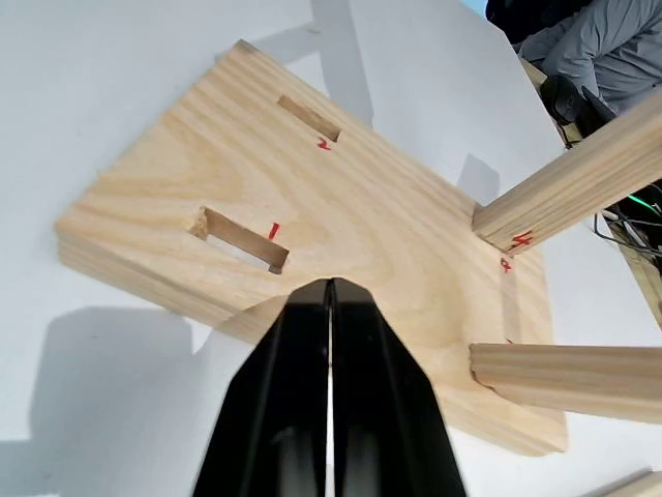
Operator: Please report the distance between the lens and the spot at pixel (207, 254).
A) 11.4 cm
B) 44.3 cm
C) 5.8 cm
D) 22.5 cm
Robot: A
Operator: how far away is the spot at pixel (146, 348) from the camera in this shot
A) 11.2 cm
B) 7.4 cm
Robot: A
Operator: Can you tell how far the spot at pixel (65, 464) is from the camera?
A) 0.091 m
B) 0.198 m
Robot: A
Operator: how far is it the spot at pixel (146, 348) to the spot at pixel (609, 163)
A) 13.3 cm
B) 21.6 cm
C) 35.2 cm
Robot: B
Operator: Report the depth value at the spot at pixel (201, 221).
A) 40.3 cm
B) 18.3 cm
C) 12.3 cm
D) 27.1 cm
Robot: C
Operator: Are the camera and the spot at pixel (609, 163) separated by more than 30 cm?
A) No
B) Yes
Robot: A
